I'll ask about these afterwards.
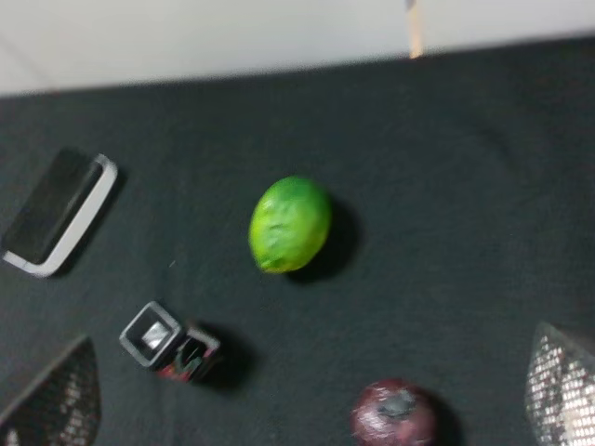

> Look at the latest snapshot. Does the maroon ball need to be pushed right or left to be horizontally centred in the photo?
Left
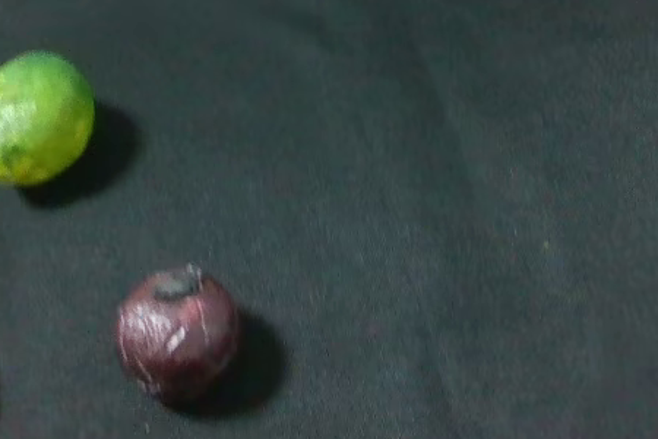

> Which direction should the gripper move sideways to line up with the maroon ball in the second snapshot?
Left
